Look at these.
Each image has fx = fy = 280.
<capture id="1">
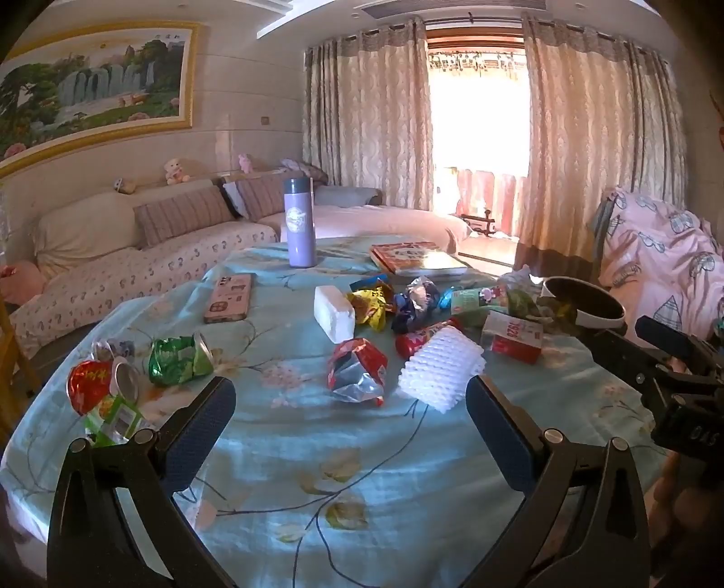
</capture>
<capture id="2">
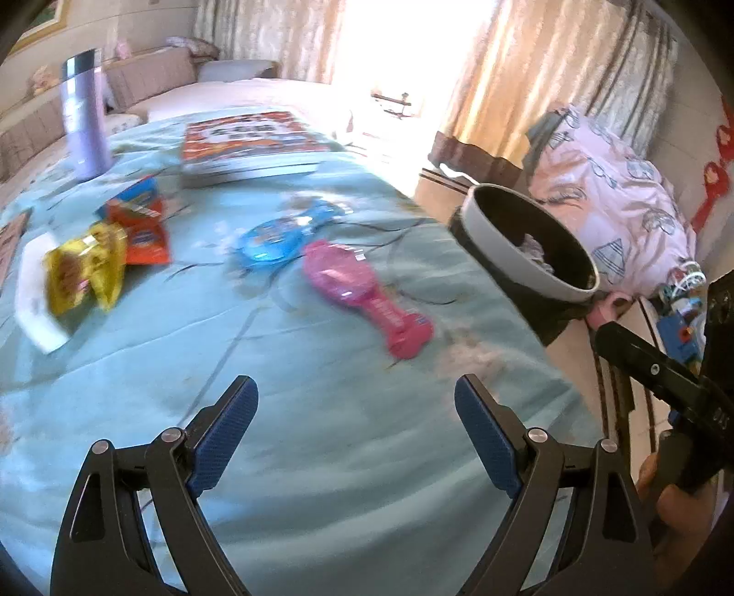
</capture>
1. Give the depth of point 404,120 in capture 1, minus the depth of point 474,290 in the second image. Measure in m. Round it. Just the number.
1.77
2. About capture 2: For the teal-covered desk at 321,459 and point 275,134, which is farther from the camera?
point 275,134
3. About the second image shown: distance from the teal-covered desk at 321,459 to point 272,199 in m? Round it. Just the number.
0.23
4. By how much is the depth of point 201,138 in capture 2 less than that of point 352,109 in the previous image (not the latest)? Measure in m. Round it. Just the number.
1.94
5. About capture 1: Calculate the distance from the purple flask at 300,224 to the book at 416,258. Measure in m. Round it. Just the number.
0.25
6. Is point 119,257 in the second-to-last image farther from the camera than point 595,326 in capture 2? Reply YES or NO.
YES.
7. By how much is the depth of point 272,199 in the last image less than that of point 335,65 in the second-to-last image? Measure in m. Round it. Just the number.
1.82
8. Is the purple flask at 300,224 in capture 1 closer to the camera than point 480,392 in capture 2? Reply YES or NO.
NO.
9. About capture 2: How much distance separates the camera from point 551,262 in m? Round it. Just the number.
0.35
